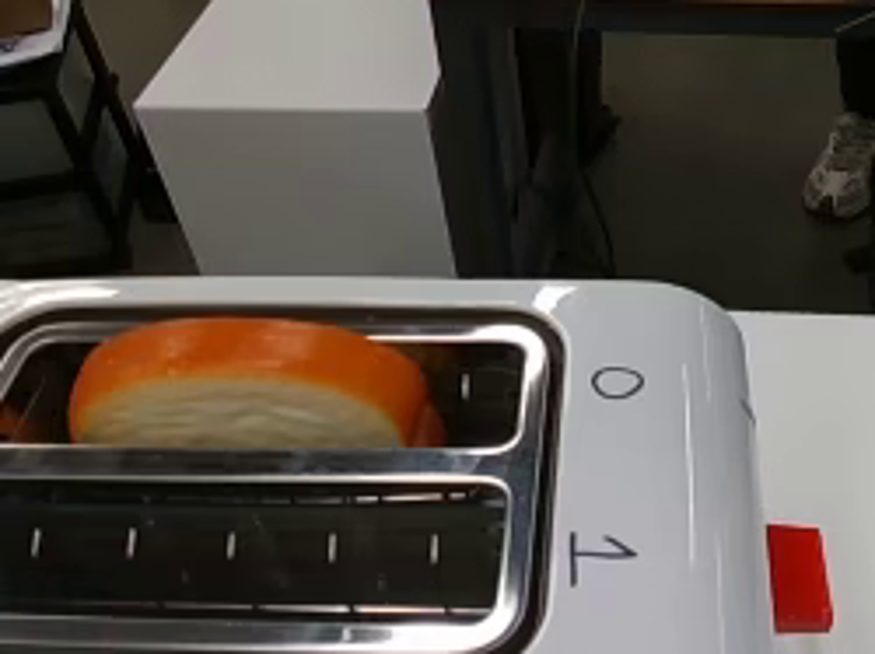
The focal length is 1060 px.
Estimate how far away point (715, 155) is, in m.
2.081
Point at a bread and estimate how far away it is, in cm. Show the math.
Pixel: (239, 382)
Endpoints: (78, 382), (425, 382)
Size in the image = 425 - 78 = 347 px
Physical size ≈ 8.7 cm
Distance = focal length * physical size / size in the image = 1060 * 8.7 / 347 = 26.6 cm
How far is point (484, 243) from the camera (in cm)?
136.3
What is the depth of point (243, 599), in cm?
25.5
